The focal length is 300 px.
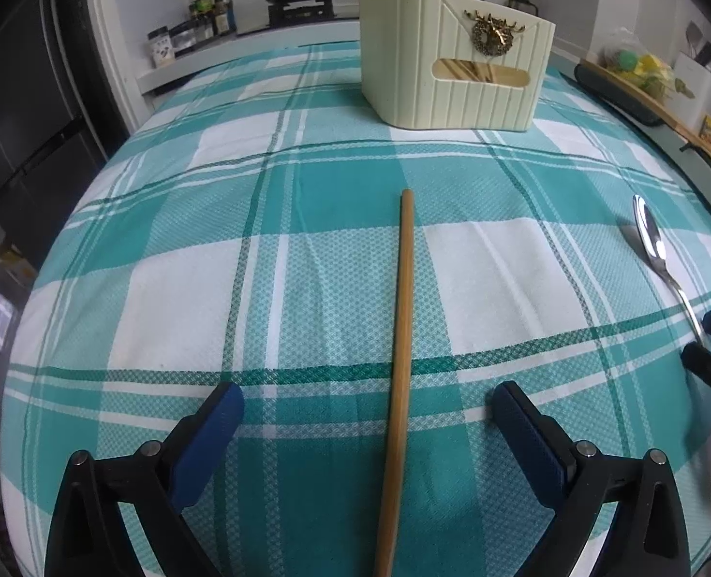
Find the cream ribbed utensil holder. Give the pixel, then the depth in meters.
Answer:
(452, 62), 0.171 meters

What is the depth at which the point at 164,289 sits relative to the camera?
5.53 inches

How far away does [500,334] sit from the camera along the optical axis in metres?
0.117

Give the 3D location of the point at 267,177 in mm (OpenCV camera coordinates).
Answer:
(-60, -77, 189)

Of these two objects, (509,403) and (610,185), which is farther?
(610,185)

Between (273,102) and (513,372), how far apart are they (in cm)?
33.6

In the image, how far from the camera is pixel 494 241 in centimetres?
14.7

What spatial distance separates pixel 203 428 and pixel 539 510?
123 mm

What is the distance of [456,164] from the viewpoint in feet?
0.619

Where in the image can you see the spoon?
(650, 236)

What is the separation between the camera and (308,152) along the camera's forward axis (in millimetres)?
203

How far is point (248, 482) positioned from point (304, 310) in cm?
7.6

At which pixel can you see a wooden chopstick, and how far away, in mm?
[400, 347], 116 mm

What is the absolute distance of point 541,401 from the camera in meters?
0.099

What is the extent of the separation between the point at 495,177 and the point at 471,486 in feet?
0.608

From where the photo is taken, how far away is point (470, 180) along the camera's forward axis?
178 mm

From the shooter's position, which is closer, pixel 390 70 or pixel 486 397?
pixel 486 397

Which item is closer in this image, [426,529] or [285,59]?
[426,529]

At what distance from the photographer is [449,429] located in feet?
0.319

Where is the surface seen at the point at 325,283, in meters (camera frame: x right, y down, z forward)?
(-0.014, -0.002, 0.137)
